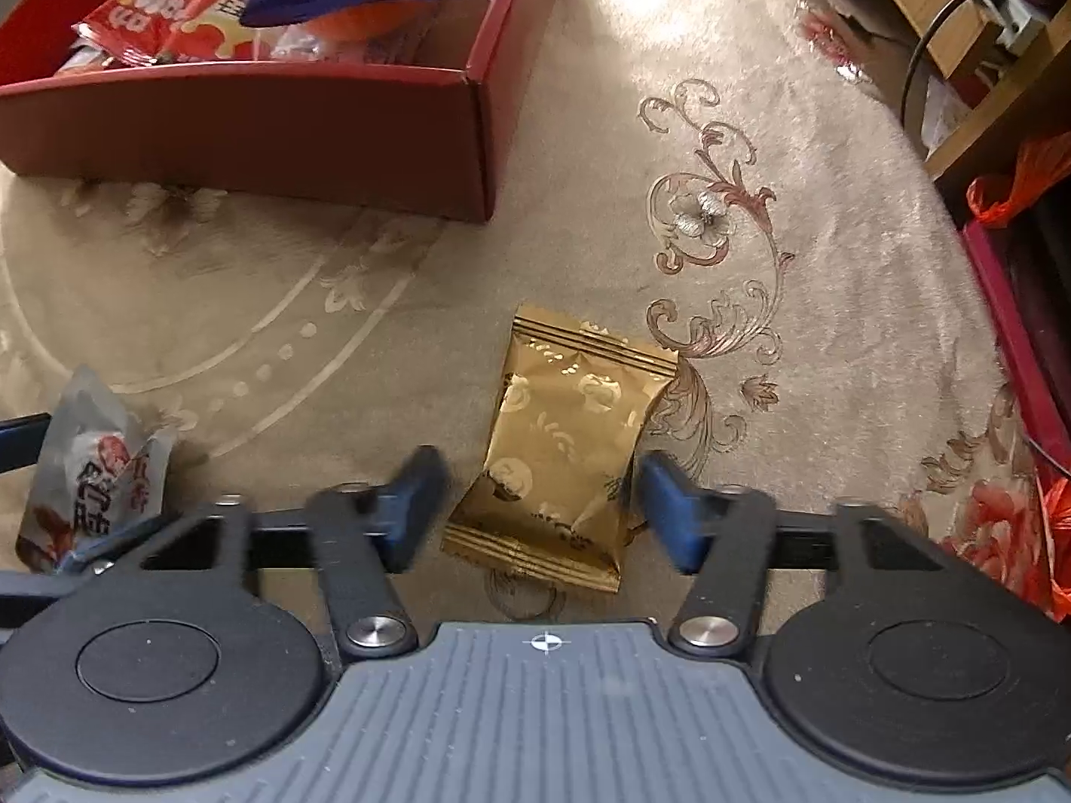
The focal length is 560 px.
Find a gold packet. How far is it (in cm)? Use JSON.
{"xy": [545, 508], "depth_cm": 14.5}
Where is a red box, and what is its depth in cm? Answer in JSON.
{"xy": [402, 138], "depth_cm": 14.1}
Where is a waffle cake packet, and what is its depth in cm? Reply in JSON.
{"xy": [101, 471], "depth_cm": 13.0}
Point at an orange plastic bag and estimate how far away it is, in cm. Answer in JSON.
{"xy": [997, 199], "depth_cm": 29.7}
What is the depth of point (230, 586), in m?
0.06
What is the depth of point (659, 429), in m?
0.16
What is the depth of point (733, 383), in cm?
16.8
